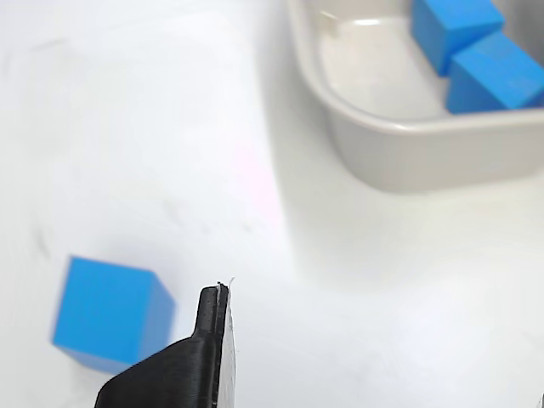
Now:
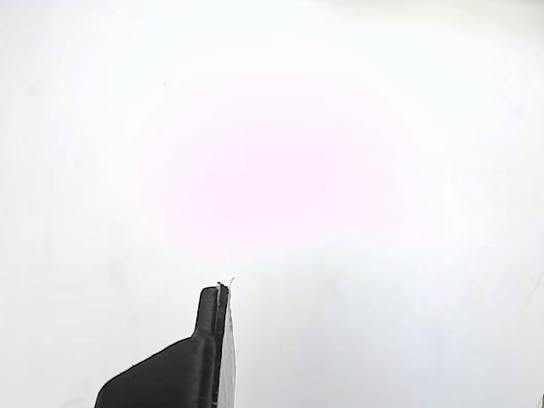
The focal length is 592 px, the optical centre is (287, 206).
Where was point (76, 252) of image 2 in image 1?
out of view
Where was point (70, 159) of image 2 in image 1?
out of view
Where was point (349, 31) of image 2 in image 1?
[323, 278]
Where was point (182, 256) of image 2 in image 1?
out of view
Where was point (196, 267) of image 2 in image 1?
out of view
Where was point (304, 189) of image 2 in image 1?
out of view
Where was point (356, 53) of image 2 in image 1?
[337, 309]
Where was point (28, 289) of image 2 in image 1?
out of view
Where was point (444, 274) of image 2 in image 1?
out of view
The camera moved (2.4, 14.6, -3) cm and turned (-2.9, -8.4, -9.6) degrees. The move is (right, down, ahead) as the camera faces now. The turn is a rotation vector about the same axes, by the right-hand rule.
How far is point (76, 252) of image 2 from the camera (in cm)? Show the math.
Same point in image 1: out of view, so can't triangulate
Depth by eye ≈ 30.2 cm
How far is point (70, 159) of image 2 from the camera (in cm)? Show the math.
Same point in image 1: out of view, so can't triangulate
Depth by eye ≈ 33.3 cm
